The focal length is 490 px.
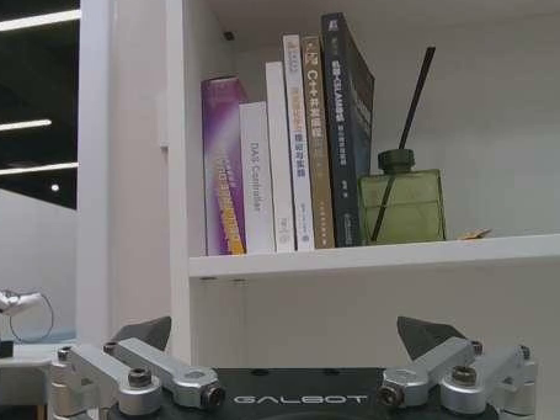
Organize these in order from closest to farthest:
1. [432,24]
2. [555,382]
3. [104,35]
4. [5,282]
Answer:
[555,382] → [432,24] → [104,35] → [5,282]

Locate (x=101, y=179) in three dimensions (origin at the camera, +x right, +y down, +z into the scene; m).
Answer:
(-0.274, -0.047, 0.728)

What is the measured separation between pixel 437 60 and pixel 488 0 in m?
0.095

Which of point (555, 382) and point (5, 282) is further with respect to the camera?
point (5, 282)

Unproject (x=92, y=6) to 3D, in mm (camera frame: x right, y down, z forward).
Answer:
(-308, -334, 779)

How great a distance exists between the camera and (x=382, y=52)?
0.707 m

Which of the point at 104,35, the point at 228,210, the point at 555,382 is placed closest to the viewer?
the point at 228,210

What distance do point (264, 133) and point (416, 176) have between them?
0.578 feet

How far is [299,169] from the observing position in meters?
0.503

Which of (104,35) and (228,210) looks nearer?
(228,210)

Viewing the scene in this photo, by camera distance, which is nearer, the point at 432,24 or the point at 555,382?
the point at 555,382

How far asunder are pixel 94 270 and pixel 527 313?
0.600m

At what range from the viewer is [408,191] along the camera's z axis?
54.4cm

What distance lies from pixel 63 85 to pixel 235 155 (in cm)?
552.6

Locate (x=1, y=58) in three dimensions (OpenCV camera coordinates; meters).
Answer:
(-2.701, -1.471, 4.552)

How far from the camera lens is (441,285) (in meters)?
0.642

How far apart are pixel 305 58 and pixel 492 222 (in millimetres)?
336

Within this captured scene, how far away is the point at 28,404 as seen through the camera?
3870mm

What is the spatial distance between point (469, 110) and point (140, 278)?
0.527 meters

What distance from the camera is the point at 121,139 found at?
0.749m

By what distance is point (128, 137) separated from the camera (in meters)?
0.747

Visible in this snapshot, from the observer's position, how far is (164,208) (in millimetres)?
721

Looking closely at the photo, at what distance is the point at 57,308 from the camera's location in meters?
4.719
